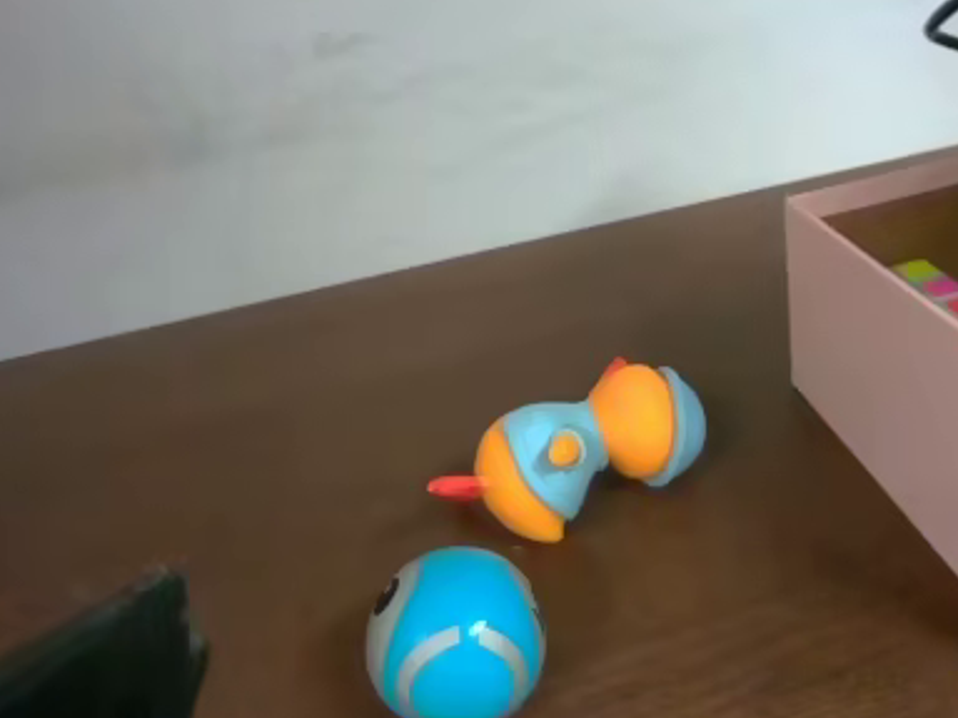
Which of the blue ball toy at (452, 624) or the orange-and-blue duck toy at (629, 432) leaves more empty space between itself and the top of the image? Answer: the blue ball toy
If the robot must leave behind whichever item appears nearer the bottom of the photo, which of the orange-and-blue duck toy at (629, 432) or the blue ball toy at (452, 624) does it take? Answer: the orange-and-blue duck toy
Numbering the items starting from the image's right edge, which gets number 1, the blue ball toy at (452, 624) or the orange-and-blue duck toy at (629, 432)? Answer: the orange-and-blue duck toy
Nudging the blue ball toy at (452, 624) sideways with fingers on its right side in the camera's view: away from the gripper or toward the gripper? Answer: away from the gripper
